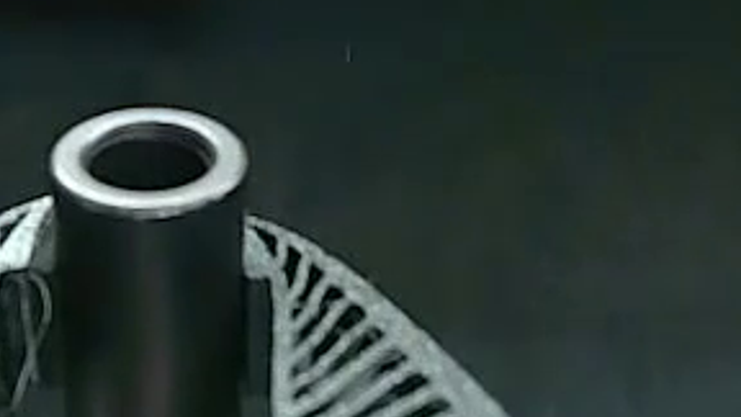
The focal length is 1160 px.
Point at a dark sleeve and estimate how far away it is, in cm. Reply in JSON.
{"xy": [145, 292], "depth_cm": 11.4}
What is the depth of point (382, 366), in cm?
10.2
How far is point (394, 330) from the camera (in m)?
0.106
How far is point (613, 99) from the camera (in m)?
0.307
